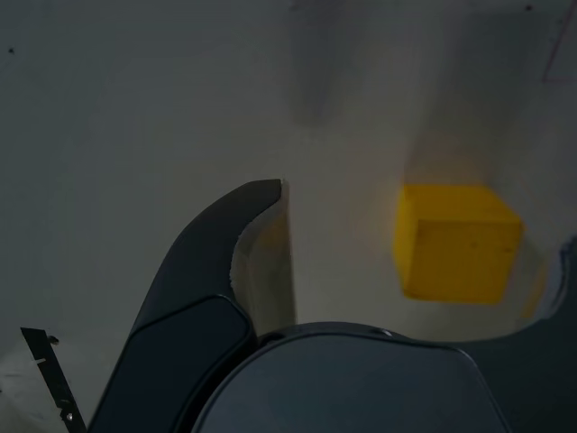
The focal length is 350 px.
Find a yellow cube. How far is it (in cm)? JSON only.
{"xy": [457, 234], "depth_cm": 13.8}
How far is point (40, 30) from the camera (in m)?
0.16
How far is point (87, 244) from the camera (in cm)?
21.6
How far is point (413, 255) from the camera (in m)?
0.14
